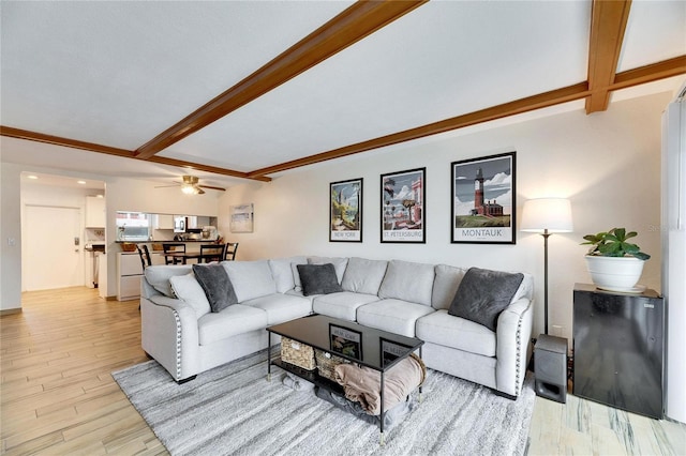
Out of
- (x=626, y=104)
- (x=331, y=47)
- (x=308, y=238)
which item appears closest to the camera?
(x=331, y=47)

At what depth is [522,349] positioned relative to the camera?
220 cm

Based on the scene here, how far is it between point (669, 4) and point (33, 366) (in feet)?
17.4

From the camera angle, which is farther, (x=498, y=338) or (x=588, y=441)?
(x=498, y=338)

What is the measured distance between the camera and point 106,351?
3098mm

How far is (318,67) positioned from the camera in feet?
6.74

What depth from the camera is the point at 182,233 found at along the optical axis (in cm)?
678

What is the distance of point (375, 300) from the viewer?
3379 mm

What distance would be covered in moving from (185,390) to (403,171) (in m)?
3.31

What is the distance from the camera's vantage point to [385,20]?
4.95ft

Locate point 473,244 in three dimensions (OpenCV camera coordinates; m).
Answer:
(1.48, 0.19, 3.34)

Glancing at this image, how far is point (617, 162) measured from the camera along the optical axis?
101 inches

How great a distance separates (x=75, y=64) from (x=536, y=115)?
380cm

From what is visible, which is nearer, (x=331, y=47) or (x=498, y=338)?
(x=331, y=47)

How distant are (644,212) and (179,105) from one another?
4.11 metres

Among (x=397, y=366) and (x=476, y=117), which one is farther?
(x=476, y=117)

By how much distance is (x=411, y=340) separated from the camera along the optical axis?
7.21ft

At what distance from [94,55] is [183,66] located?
1.67 feet

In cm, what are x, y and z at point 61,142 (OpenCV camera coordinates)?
(-336, -102, 351)

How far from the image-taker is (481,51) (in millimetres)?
1857

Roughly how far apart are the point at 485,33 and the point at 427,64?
1.31 feet

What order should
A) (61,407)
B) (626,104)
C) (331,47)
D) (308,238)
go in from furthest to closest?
(308,238), (626,104), (61,407), (331,47)

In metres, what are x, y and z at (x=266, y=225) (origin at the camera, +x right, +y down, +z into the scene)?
(-1.57, -0.05, 6.00)
